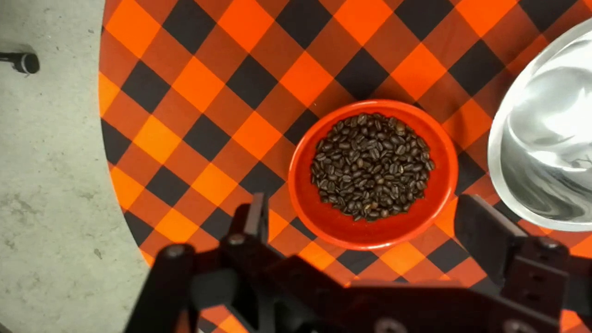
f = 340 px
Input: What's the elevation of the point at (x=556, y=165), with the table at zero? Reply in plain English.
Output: Its height is 1 inch.
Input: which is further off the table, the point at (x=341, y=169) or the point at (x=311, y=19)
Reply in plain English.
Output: It's the point at (x=341, y=169).
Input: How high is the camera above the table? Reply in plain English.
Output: It's 14 inches up.
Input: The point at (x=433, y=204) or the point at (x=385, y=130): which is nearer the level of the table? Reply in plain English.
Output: It's the point at (x=385, y=130).
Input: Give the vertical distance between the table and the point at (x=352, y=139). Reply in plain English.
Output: Its height is 1 inch.
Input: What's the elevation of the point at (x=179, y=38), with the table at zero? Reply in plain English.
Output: It's 0 inches up.
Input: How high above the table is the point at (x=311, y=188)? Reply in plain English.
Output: It's 1 inch up.
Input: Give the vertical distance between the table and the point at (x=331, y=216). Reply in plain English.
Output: It's 1 inch up.
